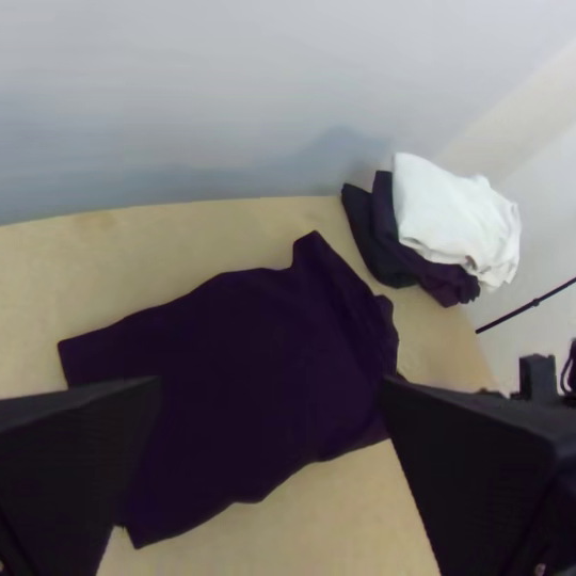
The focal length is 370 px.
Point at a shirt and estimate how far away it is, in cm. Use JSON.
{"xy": [251, 372], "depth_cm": 30.4}
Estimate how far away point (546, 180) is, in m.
1.33
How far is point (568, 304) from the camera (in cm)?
129.5
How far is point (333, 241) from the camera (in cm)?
52.4
